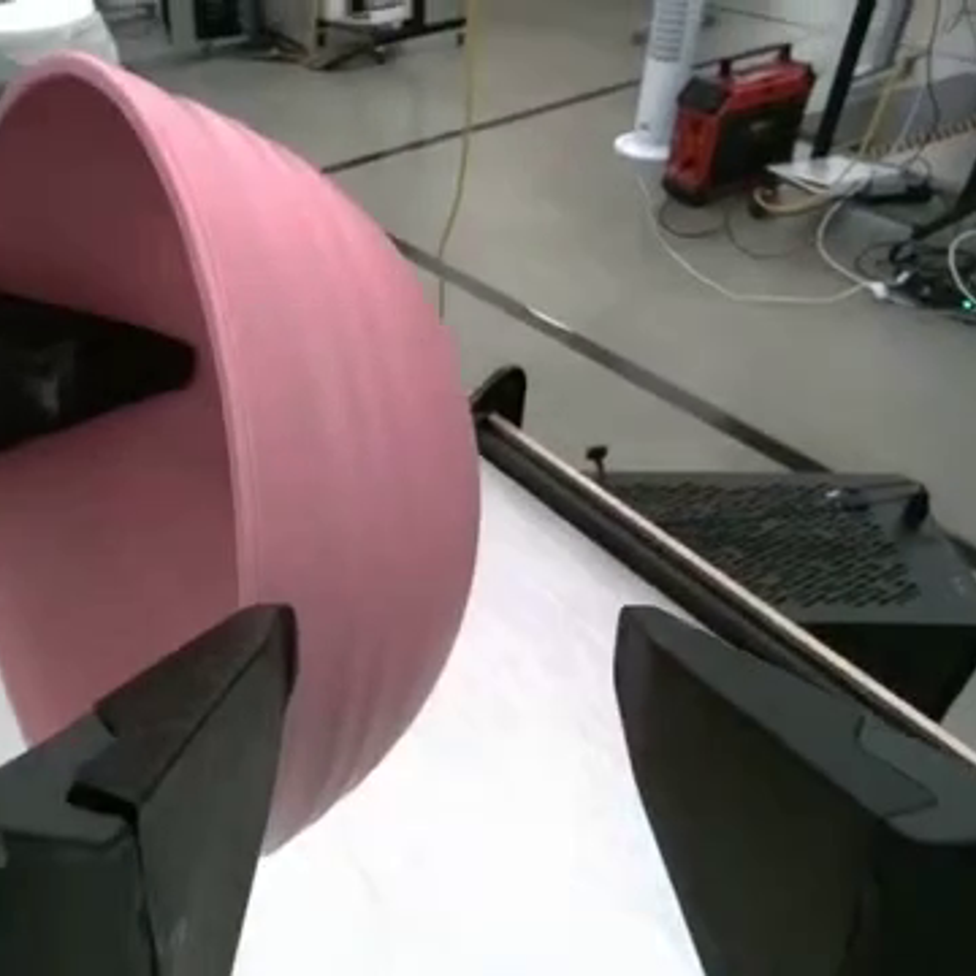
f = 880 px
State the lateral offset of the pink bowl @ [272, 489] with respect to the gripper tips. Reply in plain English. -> Taken left-right from the claw, the pink bowl @ [272, 489] is located 0.9 in left.
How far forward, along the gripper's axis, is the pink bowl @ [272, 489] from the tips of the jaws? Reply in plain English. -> The axial distance from the jaws to the pink bowl @ [272, 489] is 0.5 in.
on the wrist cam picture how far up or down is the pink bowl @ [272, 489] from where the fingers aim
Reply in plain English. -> The up/down offset of the pink bowl @ [272, 489] from the tool axis, in the gripper frame, is 0.6 in up.
